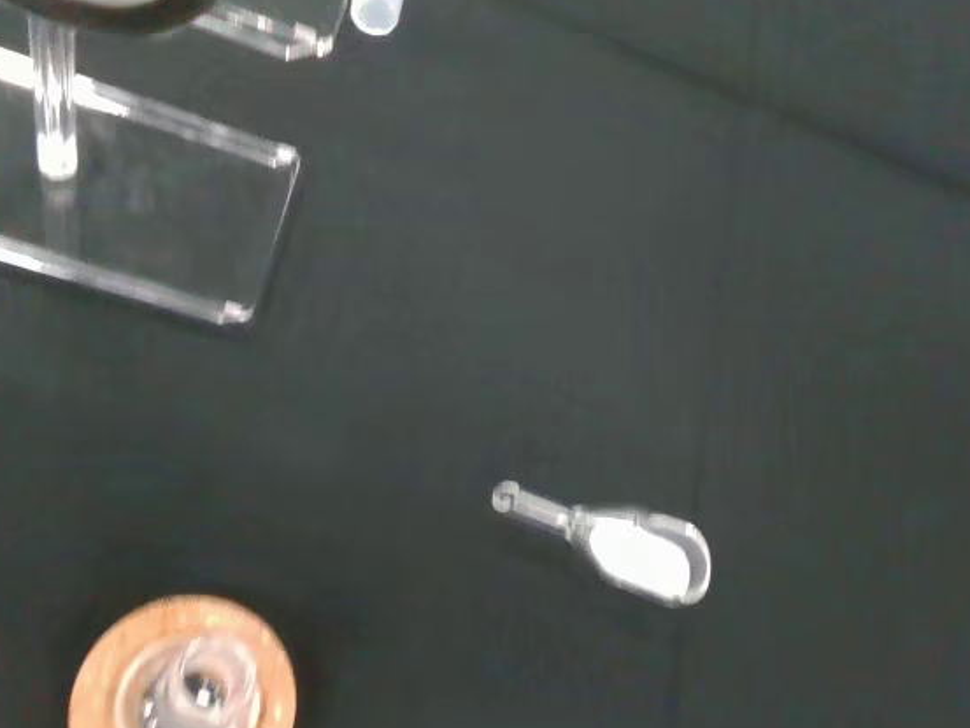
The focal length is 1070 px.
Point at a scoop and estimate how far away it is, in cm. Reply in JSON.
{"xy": [621, 546], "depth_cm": 49.5}
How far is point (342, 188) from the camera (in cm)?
52.8
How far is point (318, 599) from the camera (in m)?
0.45
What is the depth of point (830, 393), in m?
0.58
